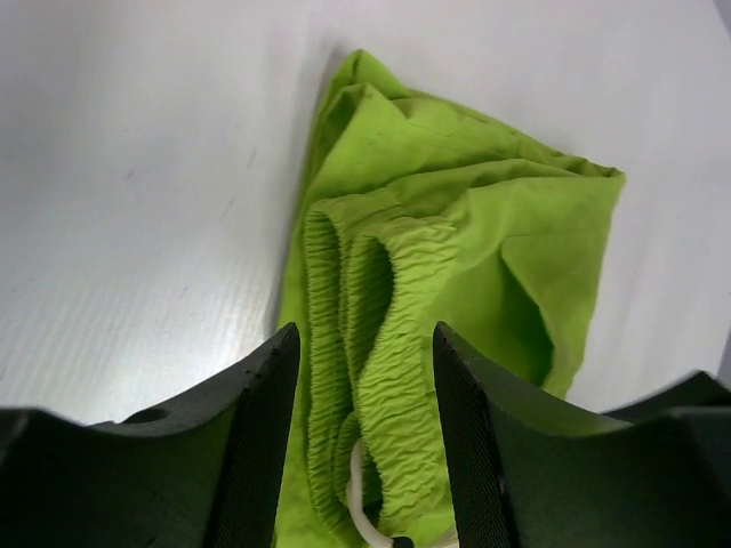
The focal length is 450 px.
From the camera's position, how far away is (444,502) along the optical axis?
0.22 m

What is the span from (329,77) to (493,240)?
0.13 metres

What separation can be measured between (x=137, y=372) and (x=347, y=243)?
0.374 feet

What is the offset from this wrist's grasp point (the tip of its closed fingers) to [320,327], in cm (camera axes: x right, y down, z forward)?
(-2.1, 0.8, 7.4)

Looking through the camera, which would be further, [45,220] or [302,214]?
[302,214]

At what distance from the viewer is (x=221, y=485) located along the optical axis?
7.1 cm

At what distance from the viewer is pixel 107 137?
18.5cm

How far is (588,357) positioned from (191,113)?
39.9 cm

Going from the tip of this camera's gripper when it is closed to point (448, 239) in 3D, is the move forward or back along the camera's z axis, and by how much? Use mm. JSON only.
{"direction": "forward", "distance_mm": 54}

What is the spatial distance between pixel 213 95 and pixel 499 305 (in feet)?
0.70

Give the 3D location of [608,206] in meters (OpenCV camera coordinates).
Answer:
(0.177, -0.051, 0.323)

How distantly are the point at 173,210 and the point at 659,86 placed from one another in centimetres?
46.7

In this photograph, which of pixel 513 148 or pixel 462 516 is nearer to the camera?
pixel 462 516

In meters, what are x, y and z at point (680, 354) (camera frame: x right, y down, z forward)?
(0.401, 0.101, 0.561)

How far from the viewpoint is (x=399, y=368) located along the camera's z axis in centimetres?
20.8

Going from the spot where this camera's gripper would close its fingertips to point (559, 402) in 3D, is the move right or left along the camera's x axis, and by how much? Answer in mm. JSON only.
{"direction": "right", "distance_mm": 38}

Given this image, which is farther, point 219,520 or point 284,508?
point 284,508

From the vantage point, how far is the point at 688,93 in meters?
0.47

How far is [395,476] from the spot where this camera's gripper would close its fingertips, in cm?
9.9

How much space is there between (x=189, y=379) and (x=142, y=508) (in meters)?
0.18

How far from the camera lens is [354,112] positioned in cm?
21.5

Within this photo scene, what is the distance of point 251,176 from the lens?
0.22 meters

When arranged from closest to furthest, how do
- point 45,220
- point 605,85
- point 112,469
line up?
1. point 112,469
2. point 45,220
3. point 605,85

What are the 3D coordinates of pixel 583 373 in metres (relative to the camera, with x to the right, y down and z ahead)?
(0.208, 0.094, 0.423)

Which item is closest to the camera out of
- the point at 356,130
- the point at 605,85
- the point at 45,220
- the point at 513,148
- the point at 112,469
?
the point at 112,469

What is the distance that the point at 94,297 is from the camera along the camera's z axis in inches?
7.52

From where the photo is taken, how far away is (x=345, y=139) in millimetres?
215
